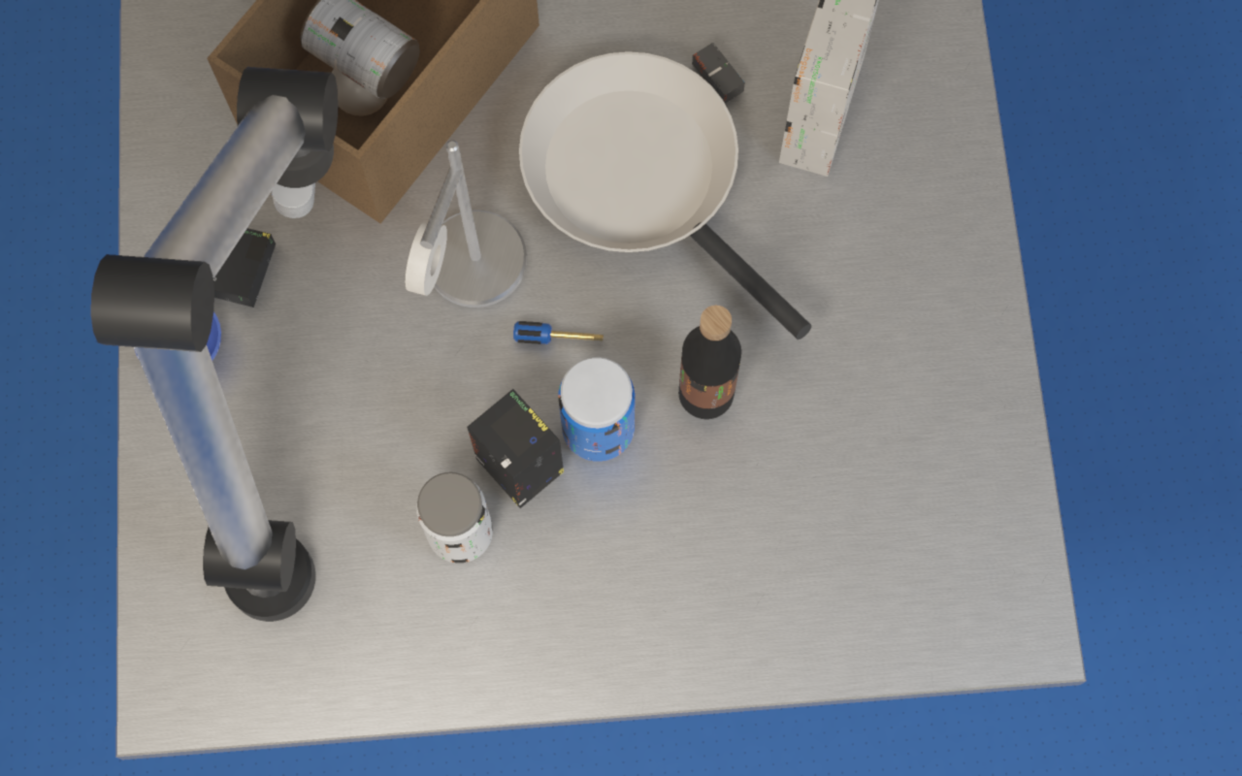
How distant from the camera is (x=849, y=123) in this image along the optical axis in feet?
6.850

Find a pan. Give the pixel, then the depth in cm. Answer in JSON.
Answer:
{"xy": [638, 162], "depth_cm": 207.0}

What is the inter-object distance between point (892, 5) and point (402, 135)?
0.597 metres

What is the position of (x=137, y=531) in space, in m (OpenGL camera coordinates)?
(-0.508, -0.150, -1.948)

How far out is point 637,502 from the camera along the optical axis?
1.955m

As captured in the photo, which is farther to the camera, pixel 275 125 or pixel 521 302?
pixel 521 302

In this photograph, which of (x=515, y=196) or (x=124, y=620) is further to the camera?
(x=515, y=196)

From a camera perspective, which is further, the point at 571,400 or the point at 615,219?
the point at 615,219

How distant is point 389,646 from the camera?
191.0 centimetres

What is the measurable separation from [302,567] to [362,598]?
7.2 centimetres

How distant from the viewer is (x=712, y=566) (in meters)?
1.934

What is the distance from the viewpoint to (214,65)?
193.0cm

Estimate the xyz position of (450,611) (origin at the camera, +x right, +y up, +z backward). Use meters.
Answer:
(-0.176, -0.232, -1.921)

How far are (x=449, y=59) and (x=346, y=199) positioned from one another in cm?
21.2

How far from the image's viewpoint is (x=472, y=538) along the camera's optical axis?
6.077ft

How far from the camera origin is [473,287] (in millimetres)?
2015

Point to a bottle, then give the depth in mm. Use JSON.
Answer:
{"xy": [709, 365], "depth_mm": 1833}

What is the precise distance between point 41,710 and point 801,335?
1.409 meters

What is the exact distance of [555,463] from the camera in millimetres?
1909
